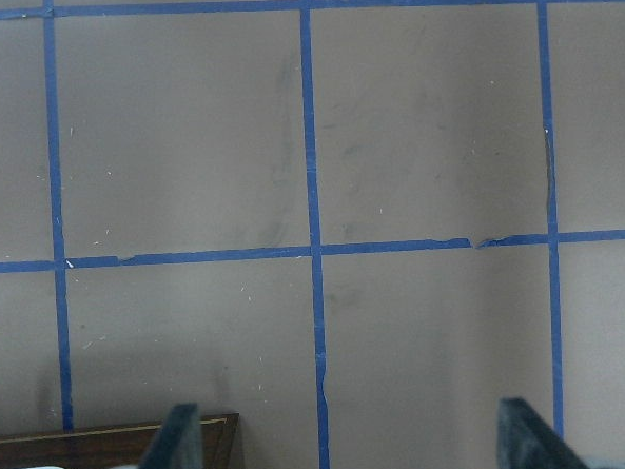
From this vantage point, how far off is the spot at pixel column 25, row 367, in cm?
45.8
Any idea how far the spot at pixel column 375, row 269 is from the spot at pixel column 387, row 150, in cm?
11.6
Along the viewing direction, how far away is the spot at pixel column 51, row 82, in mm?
453
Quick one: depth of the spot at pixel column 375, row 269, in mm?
477
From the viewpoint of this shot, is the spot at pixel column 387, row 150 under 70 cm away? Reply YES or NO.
YES
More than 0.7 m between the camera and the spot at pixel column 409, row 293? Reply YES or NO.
NO
